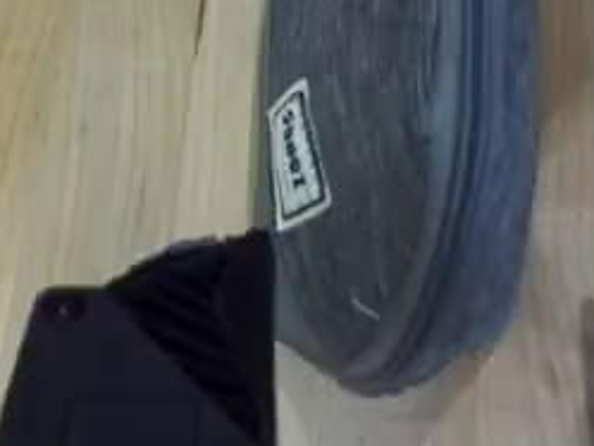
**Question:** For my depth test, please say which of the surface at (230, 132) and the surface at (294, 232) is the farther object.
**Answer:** The surface at (230, 132)

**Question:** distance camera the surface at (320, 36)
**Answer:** 22.6cm

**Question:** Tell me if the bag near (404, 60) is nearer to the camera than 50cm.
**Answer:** Yes

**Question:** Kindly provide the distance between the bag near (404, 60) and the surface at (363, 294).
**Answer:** 5.8cm

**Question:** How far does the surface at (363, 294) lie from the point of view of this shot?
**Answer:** 21.6cm

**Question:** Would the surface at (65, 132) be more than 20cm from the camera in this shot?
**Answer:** Yes

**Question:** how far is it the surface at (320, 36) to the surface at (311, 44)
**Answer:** 0.5cm

